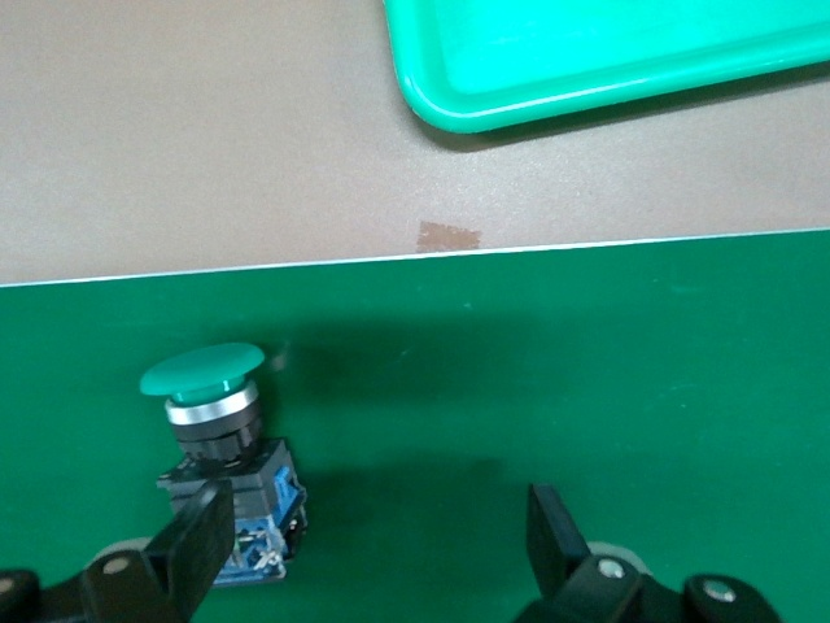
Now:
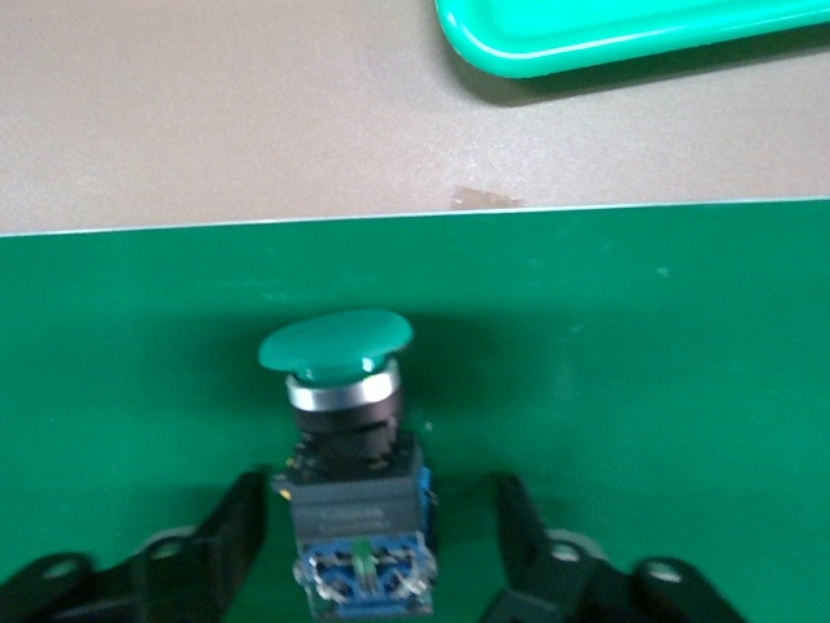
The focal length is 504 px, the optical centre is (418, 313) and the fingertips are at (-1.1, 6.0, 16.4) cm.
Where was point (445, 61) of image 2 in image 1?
[409, 115]
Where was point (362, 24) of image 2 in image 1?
[338, 84]
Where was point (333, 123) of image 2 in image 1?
[315, 170]
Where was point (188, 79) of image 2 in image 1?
[188, 136]
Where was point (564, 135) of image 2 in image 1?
[514, 175]
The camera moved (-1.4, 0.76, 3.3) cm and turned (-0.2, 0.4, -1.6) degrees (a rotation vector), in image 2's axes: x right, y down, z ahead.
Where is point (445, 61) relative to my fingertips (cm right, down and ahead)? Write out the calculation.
Same point in image 1: (409, 115)
Lens distortion: small
Corrected for the turn = (409, 115) rotated by (0.2, -0.4, 1.6) degrees = (411, 113)
Shift in y = 113 - 61 = 52 px
Pixels from centre = 113 - 313 = -200 px
Depth = (focal length * move down - pixels from centre * move ahead) / shift = (504 * 0.76 - (-200) * 3.3) / 52 = (383.04 - (-660)) / 52 = 1043.04 / 52 = 20.1 cm
Right of the camera = (x - centre x) * depth / focal length = (445 - 418) * 20.1 / 504 = 1.1 cm
Down from the camera = (y - centre y) * depth / focal length = (61 - 313) * 20.1 / 504 = -10.1 cm
Offset = (right, down, depth) - fingertips = (1.1, -10.1, 20.1) - (-1.1, 6.0, 16.4) = (2.2, -16.1, 3.7) cm
Between the fingers? no
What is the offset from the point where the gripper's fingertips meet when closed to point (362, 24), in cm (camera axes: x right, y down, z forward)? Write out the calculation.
Same point in image 1: (338, 84)
Lens distortion: small
Corrected for the turn = (338, 84) rotated by (0.2, -0.4, 1.6) degrees = (341, 79)
Shift in y = 79 - 24 = 55 px
Pixels from centre = 79 - 313 = -234 px
Depth = (focal length * move down - pixels from centre * move ahead) / shift = (504 * 0.76 - (-234) * 3.3) / 55 = (383.04 - (-772.2)) / 55 = 1155.24 / 55 = 21.0 cm
Right of the camera ≈ -2.4 cm
Down from the camera ≈ -12.2 cm
Offset = (right, down, depth) - fingertips = (-2.4, -12.2, 21.0) - (-1.1, 6.0, 16.4) = (-1.3, -18.2, 4.6) cm
Between the fingers? no
